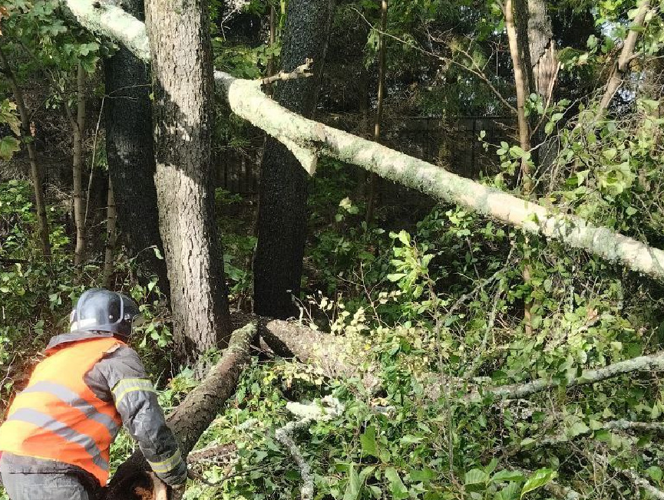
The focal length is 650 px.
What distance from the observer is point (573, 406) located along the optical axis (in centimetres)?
337

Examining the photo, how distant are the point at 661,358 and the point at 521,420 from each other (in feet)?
2.47

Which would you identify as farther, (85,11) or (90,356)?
(85,11)

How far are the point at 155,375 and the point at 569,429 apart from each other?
3.50m

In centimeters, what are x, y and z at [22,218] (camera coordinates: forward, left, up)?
(624, 302, 31)

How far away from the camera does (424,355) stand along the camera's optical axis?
3965 mm

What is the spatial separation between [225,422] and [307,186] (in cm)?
245

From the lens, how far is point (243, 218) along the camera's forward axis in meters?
10.1

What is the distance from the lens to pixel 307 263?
8362mm

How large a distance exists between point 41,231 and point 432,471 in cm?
501

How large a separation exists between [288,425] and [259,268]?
2.60 metres

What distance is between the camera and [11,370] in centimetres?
512

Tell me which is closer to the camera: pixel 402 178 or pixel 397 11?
pixel 402 178

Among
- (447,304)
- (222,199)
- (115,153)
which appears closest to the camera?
(447,304)

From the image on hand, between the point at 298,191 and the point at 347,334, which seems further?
the point at 298,191

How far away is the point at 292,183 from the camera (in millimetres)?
6012

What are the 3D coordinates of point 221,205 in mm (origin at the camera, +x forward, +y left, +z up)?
(9681, 1651, 643)

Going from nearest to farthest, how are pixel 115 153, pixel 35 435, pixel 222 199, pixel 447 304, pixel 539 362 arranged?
pixel 35 435
pixel 539 362
pixel 447 304
pixel 115 153
pixel 222 199

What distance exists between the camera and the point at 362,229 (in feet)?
29.3

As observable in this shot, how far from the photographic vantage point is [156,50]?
483 centimetres

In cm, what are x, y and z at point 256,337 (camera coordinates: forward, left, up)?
(541, 64, -73)

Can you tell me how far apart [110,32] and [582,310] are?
13.3 feet

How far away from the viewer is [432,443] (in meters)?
3.12
